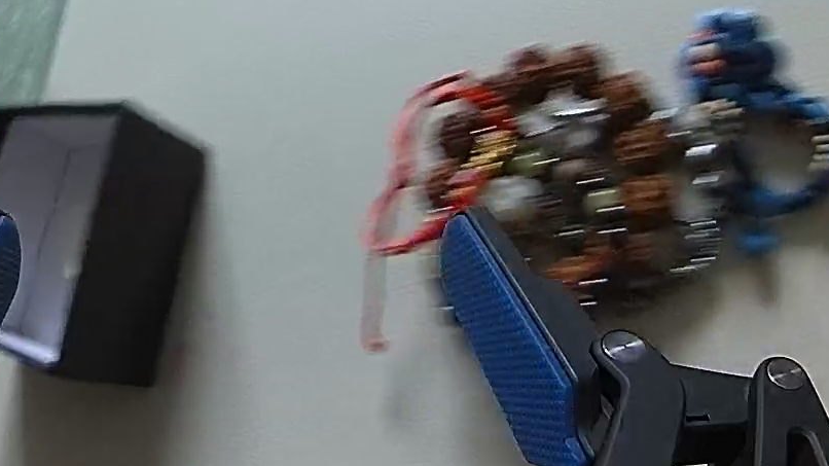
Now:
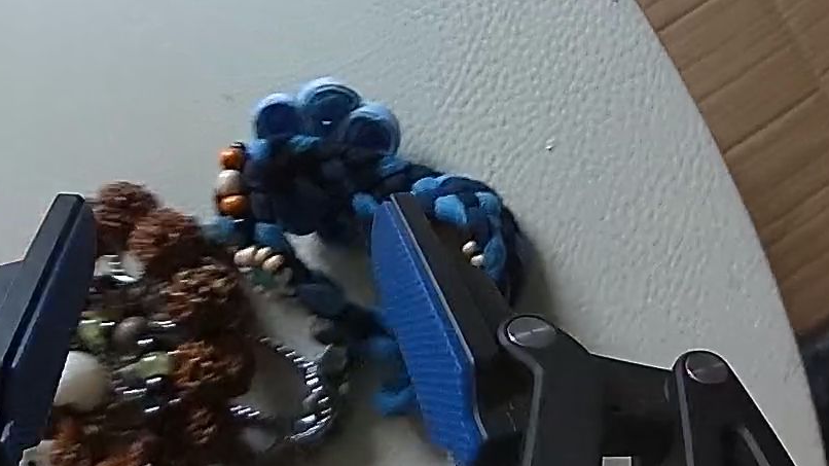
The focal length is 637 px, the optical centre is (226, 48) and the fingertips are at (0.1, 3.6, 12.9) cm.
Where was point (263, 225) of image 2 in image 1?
[731, 85]
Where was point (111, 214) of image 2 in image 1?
[578, 68]
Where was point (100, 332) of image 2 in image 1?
[539, 166]
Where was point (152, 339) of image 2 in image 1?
[596, 179]
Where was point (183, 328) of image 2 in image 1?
[632, 167]
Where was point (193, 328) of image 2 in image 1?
[642, 168]
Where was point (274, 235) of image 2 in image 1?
[740, 93]
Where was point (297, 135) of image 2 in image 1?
[734, 39]
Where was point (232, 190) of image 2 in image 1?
[711, 57]
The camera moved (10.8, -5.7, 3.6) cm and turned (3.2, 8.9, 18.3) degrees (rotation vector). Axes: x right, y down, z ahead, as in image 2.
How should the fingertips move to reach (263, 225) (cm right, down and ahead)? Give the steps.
Match in image 1: (731, 85)
Lens distortion: too large to triangulate
Depth ~ 12.9 cm
Right of the camera = (x - centre x) * depth / focal length = (263 - 226) * 12.9 / 637 = 0.7 cm
Down from the camera = (y - centre y) * depth / focal length = (225 - 48) * 12.9 / 637 = 3.6 cm
From the fingertips = (right, down, depth) - fingertips = (0.7, 3.6, 12.9) - (0.1, 3.6, 12.9) = (0.6, 0.0, 0.0) cm
Between the fingers? yes
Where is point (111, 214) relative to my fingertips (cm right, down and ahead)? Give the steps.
Match in image 1: (578, 68)
Lens distortion: too large to triangulate
Depth ~ 15.9 cm
Right of the camera ~ -3.0 cm
Down from the camera ~ 4.3 cm
From the fingertips = (right, down, depth) - fingertips = (-3.0, 4.3, 15.9) - (0.1, 3.6, 12.9) = (-3.1, 0.7, 3.0) cm
Between the fingers? no
